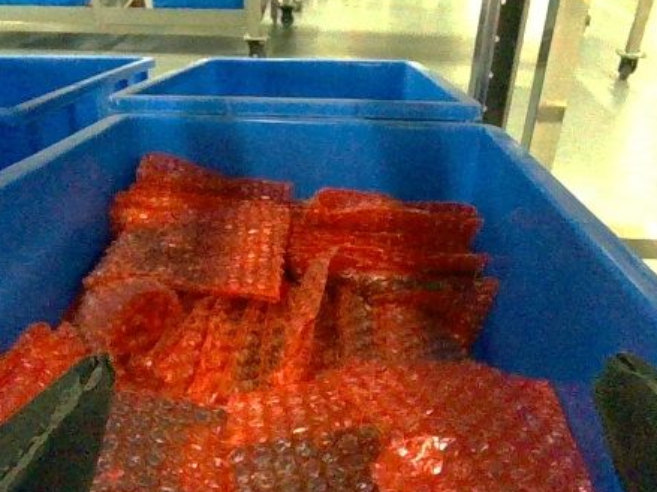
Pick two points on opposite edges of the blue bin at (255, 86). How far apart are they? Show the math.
Actual size ≈ 34.8 cm
Opposite edges: (141, 84), (462, 91)
Apparent size = sqrt((462 - 141)^2 + (91 - 84)^2) = 321 px
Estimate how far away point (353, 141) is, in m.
0.54
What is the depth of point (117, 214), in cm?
49.3
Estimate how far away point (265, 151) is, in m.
0.55
